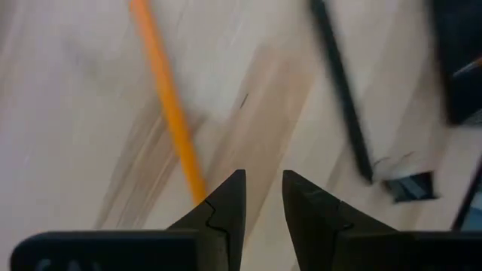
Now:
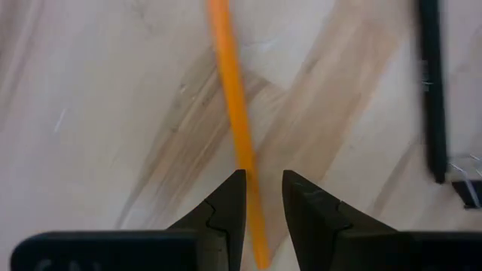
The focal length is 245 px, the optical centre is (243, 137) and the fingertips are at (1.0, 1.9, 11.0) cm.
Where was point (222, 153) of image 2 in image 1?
[174, 182]
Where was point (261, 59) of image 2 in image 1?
[198, 101]
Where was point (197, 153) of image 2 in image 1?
[151, 185]
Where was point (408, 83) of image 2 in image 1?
[327, 106]
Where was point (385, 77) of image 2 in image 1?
[307, 102]
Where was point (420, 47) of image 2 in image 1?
[333, 75]
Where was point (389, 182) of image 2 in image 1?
[327, 187]
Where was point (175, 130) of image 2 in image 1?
[130, 166]
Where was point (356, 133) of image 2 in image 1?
[292, 149]
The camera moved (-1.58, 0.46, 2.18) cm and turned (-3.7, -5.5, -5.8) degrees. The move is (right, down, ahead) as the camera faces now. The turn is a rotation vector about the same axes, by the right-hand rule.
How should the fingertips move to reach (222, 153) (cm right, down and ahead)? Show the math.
In image 1: (174, 182)
Lens distortion: small
Without the rotation = (174, 182) rotated by (3.7, 5.5, 5.8) degrees = (196, 159)
Shift in x = 196 - 222 = -26 px
Pixels from centre = 196 - 243 = -47 px
Depth = (focal length * move right - pixels from centre * move ahead) / shift = (245 * (-1.58) - (-47) * 2.18) / (-26) = (-387.1 - (-102.46)) / (-26) = -284.64 / (-26) = 10.9 cm
Right of the camera = (x - centre x) * depth / focal length = (222 - 243) * 10.9 / 245 = -0.9 cm
Down from the camera = (y - centre y) * depth / focal length = (153 - 137) * 10.9 / 245 = 0.7 cm
From the fingertips = (right, down, depth) - fingertips = (-0.9, 0.7, 10.9) - (1.0, 1.9, 11.0) = (-1.9, -1.2, -0.1) cm
If I closed now, would that point be between the fingertips? maybe
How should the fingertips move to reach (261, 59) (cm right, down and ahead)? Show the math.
In image 1: (198, 101)
Lens distortion: small
Without the rotation = (198, 101) rotated by (3.7, 5.5, 5.8) degrees = (226, 82)
Shift in x = 226 - 261 = -35 px
Pixels from centre = 226 - 243 = -17 px
Depth = (focal length * move right - pixels from centre * move ahead) / shift = (245 * (-1.58) - (-17) * 2.18) / (-35) = (-387.1 - (-37.06)) / (-35) = -350.04 / (-35) = 10.0 cm
Right of the camera = (x - centre x) * depth / focal length = (261 - 243) * 10.0 / 245 = 0.7 cm
Down from the camera = (y - centre y) * depth / focal length = (59 - 137) * 10.0 / 245 = -3.2 cm
From the fingertips = (right, down, depth) - fingertips = (0.7, -3.2, 10.0) - (1.0, 1.9, 11.0) = (-0.3, -5.1, -1.0) cm
If I closed now, would that point be between the fingertips? no
